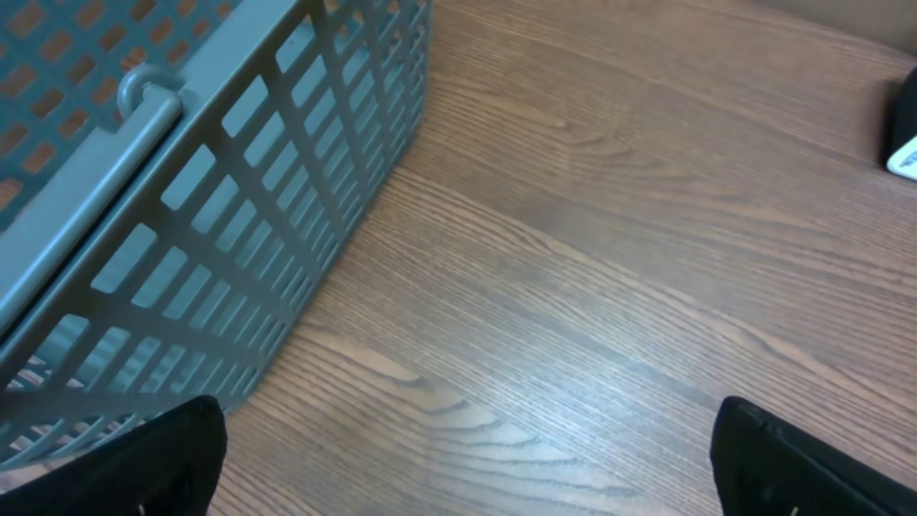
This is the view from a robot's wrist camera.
finger alignment to the basket at pixel (176, 237): 10.9 cm to the left, 0.2 cm up
fingertip advance needed to reach the basket at pixel (176, 237): 9.2 cm
